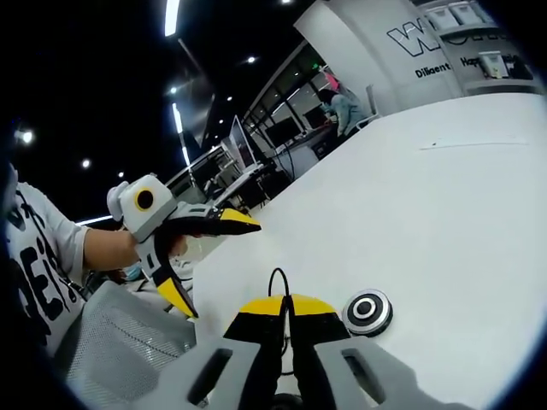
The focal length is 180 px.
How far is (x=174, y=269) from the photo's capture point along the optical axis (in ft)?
2.504

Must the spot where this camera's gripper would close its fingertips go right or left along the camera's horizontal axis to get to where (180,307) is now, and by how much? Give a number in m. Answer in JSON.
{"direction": "left", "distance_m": 0.089}

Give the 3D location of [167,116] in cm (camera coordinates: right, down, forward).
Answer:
(-222.3, -181.5, 266.0)

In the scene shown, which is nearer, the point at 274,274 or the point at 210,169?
the point at 274,274

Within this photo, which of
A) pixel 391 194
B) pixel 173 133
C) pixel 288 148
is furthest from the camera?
pixel 173 133

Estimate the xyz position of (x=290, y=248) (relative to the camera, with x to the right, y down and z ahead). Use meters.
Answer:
(0.014, 0.067, 0.305)

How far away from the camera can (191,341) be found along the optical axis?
21.5 centimetres

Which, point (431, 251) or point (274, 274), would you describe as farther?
point (274, 274)

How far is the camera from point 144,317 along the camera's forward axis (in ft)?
0.635

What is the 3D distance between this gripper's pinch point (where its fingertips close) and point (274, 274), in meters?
0.146

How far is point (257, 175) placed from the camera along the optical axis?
75.7cm

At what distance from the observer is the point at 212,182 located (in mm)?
3697

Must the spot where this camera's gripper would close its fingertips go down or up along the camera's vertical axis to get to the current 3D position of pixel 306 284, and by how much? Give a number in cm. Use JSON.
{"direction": "down", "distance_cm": 3.2}

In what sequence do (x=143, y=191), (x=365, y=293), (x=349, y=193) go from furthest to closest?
(x=349, y=193) > (x=143, y=191) > (x=365, y=293)

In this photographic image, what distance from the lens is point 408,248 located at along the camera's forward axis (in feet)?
0.516

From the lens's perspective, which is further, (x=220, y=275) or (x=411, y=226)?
(x=220, y=275)

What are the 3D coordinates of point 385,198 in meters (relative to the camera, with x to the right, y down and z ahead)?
(0.166, -0.018, 0.257)

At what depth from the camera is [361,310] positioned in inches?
4.74

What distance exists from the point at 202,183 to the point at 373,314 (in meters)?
4.024

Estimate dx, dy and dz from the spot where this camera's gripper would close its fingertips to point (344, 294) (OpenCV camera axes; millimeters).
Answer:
(61, 27, 41)

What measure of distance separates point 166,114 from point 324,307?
12.500 feet

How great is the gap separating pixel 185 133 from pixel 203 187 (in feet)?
4.629

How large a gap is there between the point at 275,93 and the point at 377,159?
4.257m

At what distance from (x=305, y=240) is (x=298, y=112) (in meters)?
4.086

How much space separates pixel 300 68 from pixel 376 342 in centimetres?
402.4

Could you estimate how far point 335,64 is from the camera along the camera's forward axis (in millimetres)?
1727

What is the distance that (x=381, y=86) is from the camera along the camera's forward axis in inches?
60.25
